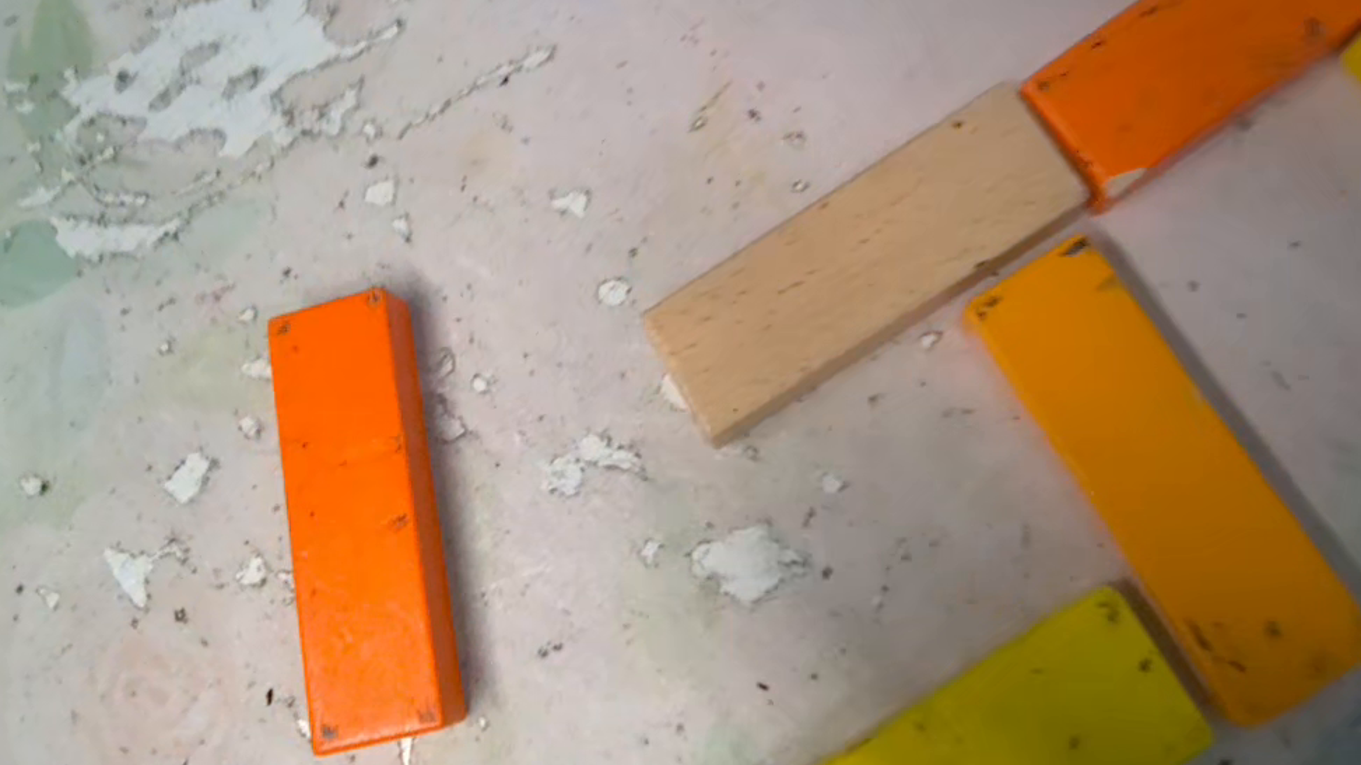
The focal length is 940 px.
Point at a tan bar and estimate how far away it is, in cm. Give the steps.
Position in the image: (860, 259)
Endpoints: (673, 385), (1052, 141)
Size in pixels = sqrt((1052 - 673)^2 + (385 - 141)^2) = 451 px
Physical size: about 9.0 cm
Depth = focal length * physical size / size in pixels = 940 * 9.0 / 451 = 18.8 cm
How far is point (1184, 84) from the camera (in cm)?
18.9
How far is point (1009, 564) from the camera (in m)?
0.190
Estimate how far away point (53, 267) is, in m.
0.244
